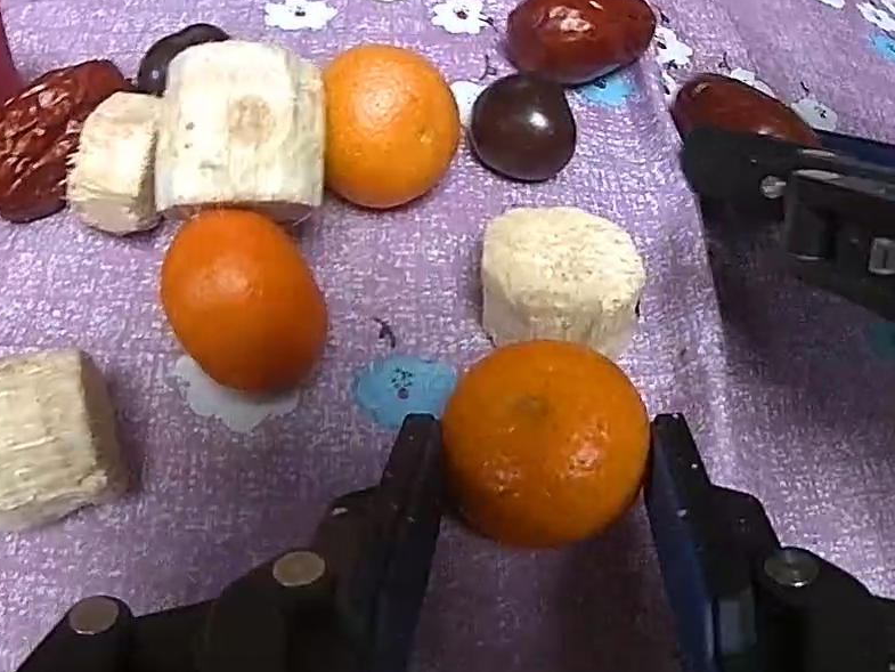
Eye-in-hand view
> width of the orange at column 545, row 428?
About 3.3 cm.
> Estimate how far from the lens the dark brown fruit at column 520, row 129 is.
Roughly 16.6 cm from the viewpoint.
